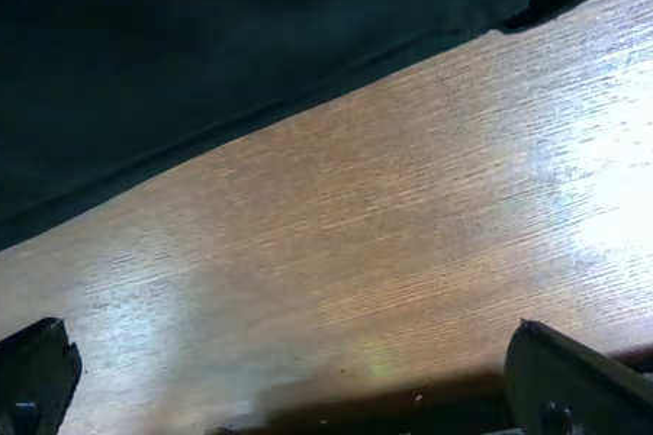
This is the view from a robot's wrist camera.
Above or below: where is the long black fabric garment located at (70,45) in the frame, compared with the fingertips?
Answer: above
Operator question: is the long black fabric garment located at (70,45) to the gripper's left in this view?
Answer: yes
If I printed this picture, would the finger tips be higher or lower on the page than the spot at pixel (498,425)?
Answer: higher
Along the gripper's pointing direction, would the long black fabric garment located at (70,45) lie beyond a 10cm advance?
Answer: yes
